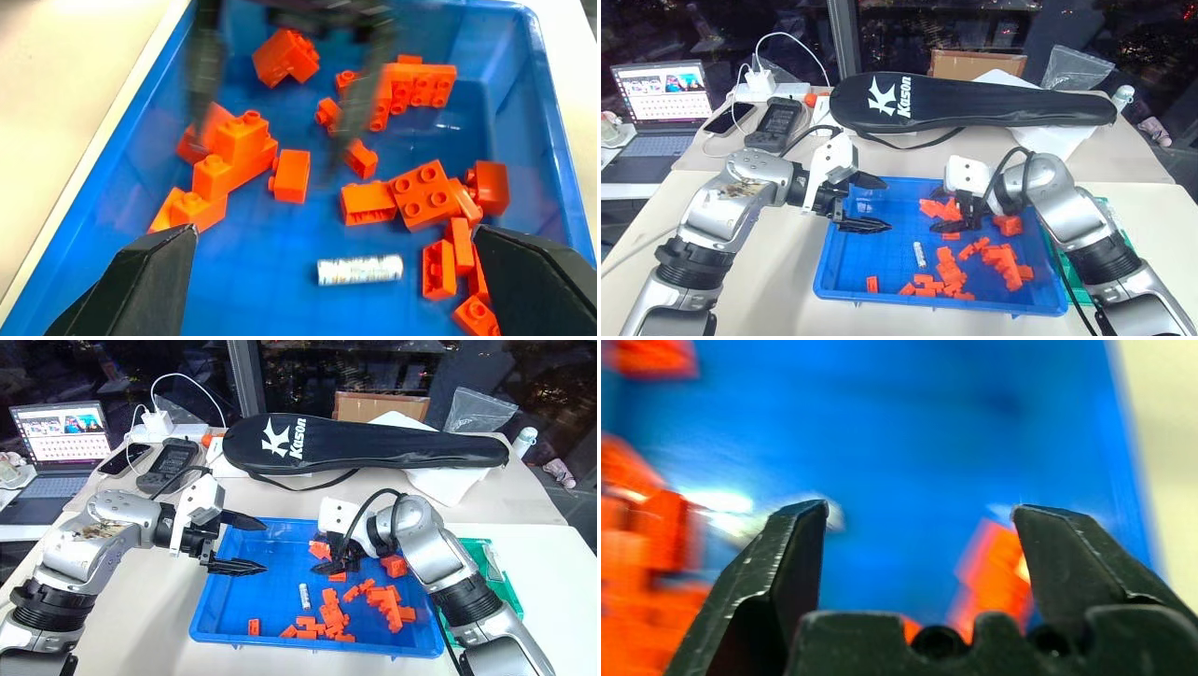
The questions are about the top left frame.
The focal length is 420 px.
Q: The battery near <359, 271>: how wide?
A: 1.3 centimetres
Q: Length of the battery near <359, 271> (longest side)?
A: 4.4 centimetres
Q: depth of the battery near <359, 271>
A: 21.2 centimetres
